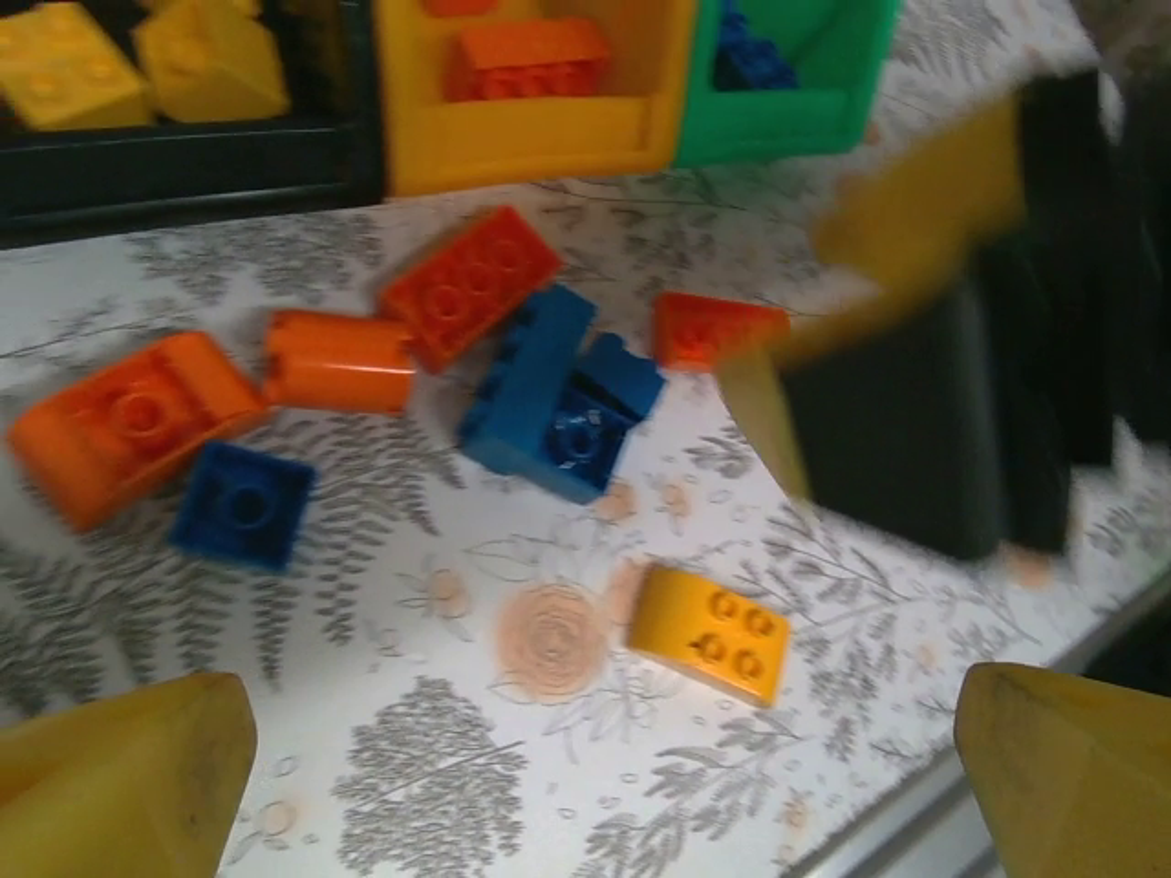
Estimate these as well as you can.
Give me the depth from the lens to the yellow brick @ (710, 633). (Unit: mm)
The depth is 254 mm.
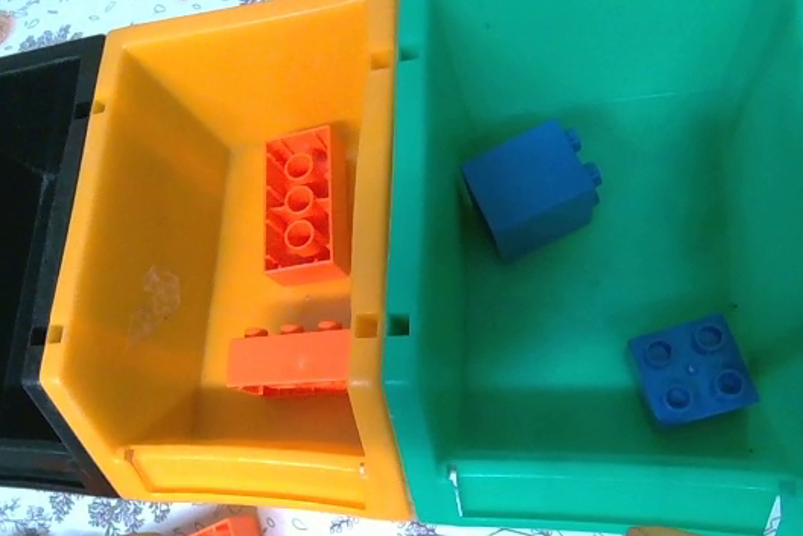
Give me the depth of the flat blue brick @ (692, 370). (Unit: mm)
The depth is 193 mm.
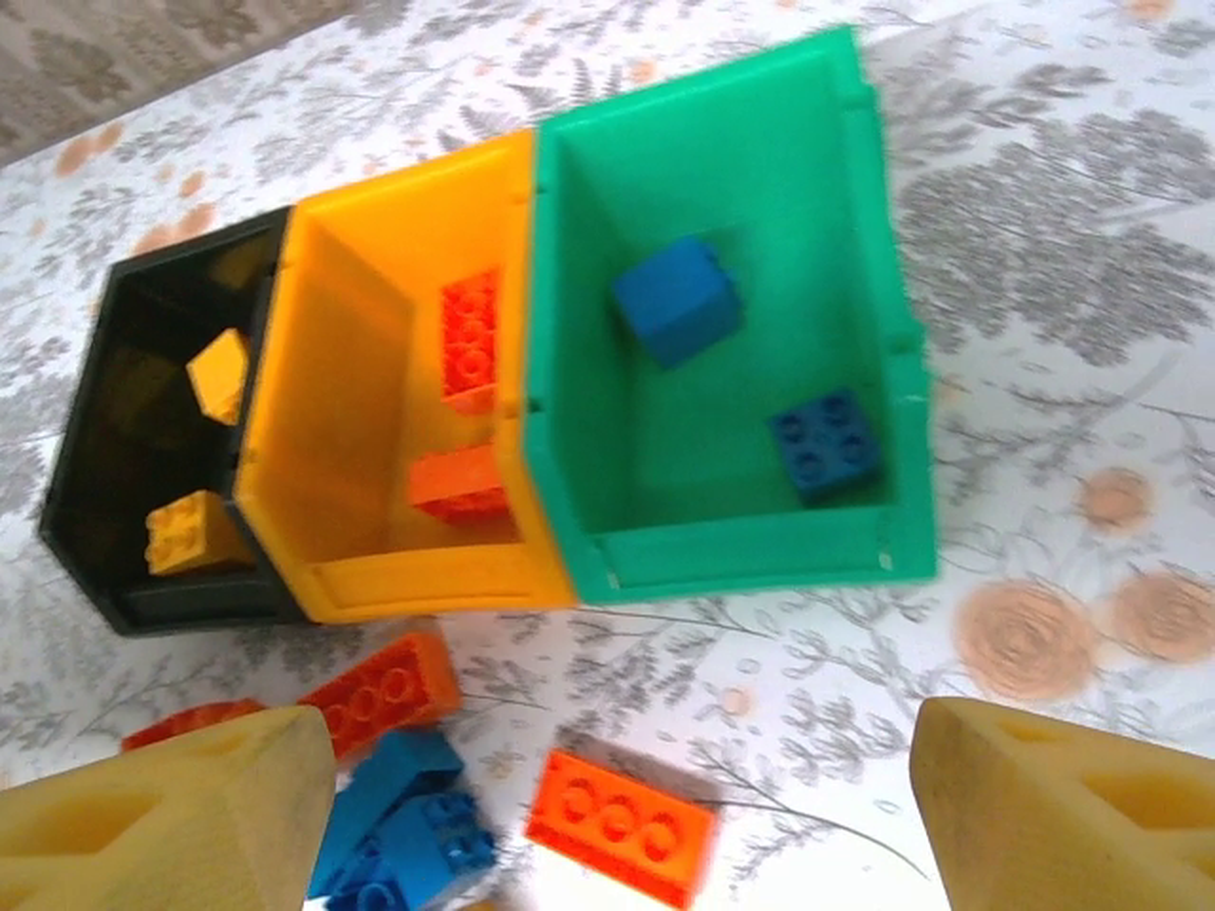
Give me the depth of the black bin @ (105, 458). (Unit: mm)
The depth is 347 mm.
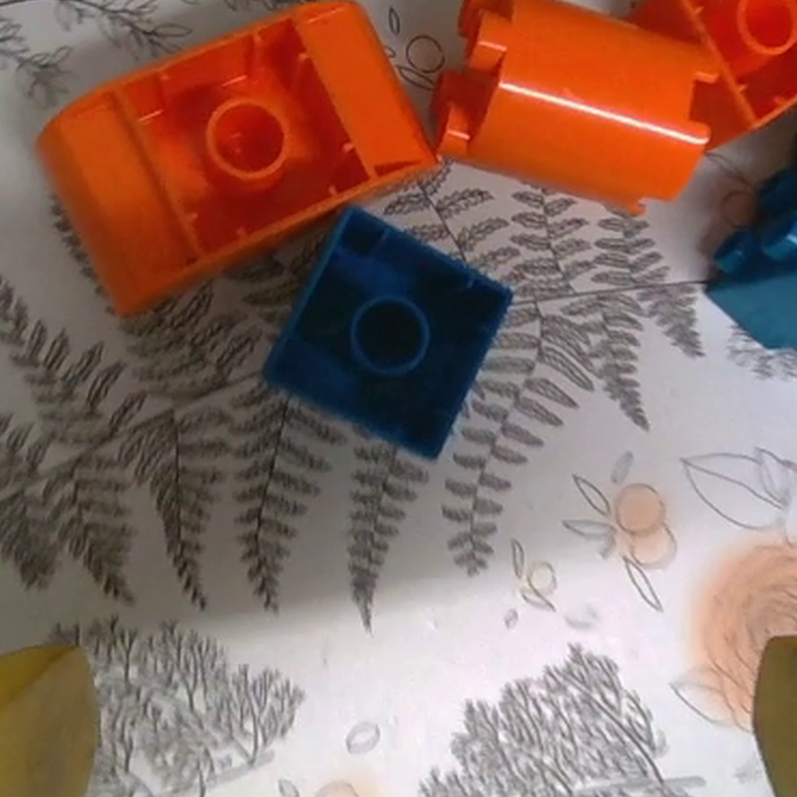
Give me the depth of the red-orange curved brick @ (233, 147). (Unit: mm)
The depth is 137 mm.
